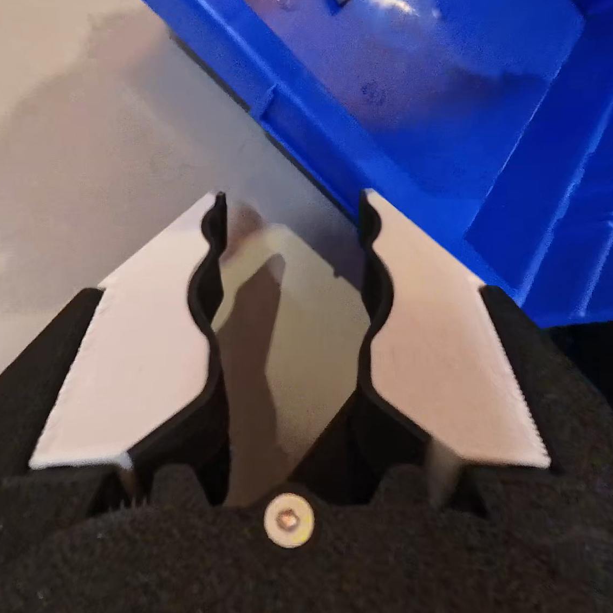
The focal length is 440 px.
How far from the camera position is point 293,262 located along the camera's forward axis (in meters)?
0.20

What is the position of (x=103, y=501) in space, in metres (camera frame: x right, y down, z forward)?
(-0.027, 0.025, 0.062)

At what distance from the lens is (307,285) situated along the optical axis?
206 mm

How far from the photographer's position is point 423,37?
9.10 inches

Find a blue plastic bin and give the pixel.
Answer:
[611, 115]

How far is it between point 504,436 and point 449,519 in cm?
1.8

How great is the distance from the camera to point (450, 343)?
0.270 feet

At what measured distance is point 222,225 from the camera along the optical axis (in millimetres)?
122

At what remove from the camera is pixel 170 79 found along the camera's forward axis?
0.18 m

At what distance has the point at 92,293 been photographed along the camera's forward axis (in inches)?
3.57

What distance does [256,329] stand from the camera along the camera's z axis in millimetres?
195

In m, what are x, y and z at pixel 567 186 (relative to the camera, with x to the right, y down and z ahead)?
(0.129, -0.062, 0.211)
